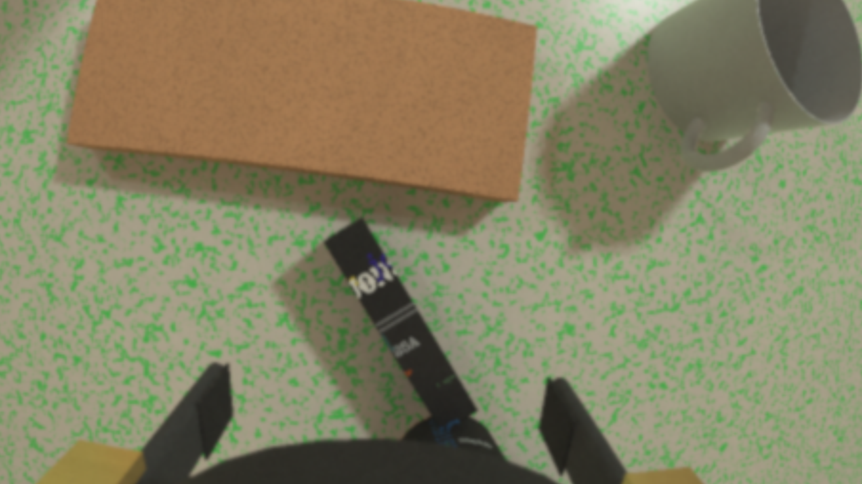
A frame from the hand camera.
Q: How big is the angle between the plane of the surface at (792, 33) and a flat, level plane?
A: roughly 90 degrees
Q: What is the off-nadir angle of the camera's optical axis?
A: roughly 9 degrees
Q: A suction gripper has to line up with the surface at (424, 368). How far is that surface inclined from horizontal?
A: roughly 0 degrees
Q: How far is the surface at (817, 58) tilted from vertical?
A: roughly 0 degrees
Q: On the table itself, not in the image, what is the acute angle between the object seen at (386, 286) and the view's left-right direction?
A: roughly 60 degrees
